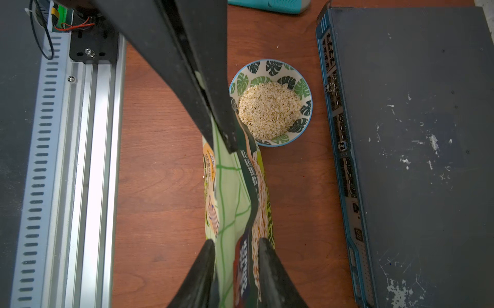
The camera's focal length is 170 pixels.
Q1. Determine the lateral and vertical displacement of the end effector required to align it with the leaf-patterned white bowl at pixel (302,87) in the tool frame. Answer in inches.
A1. 3.7 inches right, then 2.0 inches up.

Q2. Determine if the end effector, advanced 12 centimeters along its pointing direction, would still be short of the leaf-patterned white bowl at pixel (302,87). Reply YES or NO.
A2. YES.

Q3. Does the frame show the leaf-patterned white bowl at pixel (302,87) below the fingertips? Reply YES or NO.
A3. NO.

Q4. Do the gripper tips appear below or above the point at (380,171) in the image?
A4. Below.

